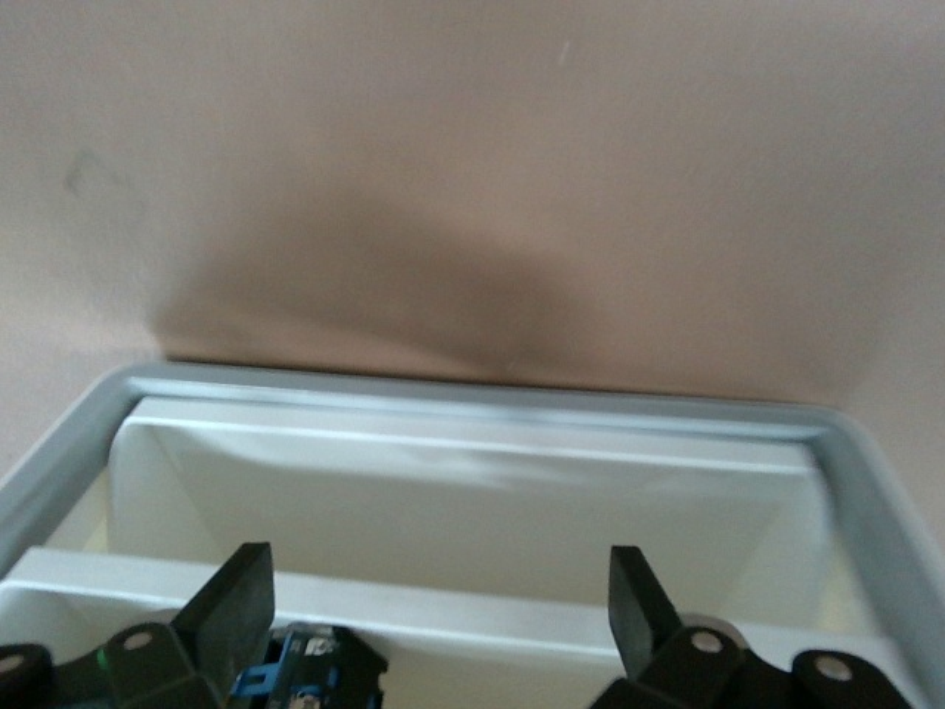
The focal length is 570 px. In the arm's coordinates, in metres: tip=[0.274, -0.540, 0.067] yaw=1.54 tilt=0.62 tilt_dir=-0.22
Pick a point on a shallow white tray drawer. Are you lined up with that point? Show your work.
Shallow white tray drawer: pixel (473, 402)
Spot straight below the gripper: (441, 577)
Gap right in the picture ≈ 0.000 m
Gap up in the picture ≈ 0.006 m
Picture right, in the arm's axes = (cos(yaw), sin(yaw)) = (cos(1.54), sin(1.54)) = (0.031, 1.000)
Picture up, in the arm's axes = (-sin(yaw), cos(yaw)) = (-1.000, 0.031)
Move = gap right × picture right + gap up × picture up = 0.000 × (0.031, 1.000) + 0.006 × (-1.000, 0.031) = (-0.006, 0.000) m
Goal = tip + move = (0.274, -0.540) + (-0.006, 0.000) = (0.268, -0.540) m
Distance to move = √((-0.006)² + 0.000²) = 0.006 m
Lined up (within 0.02 m)? 0.006 < 0.02, so yes
